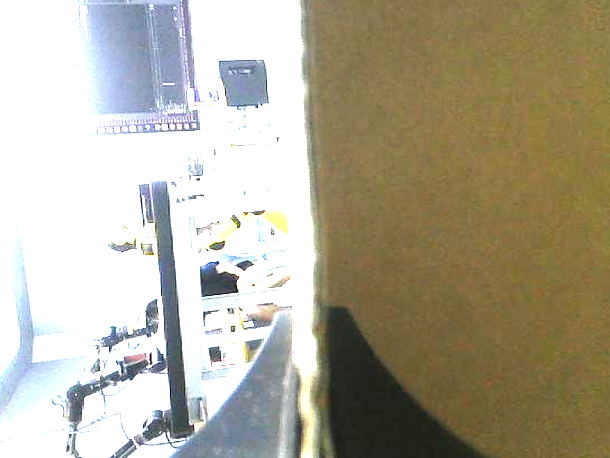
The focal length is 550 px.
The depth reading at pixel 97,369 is 1.9 m.
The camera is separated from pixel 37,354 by 5.7 m.
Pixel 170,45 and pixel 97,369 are 4.5 m apart.
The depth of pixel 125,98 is 5.7 m.
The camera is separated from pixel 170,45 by 5.7 m.
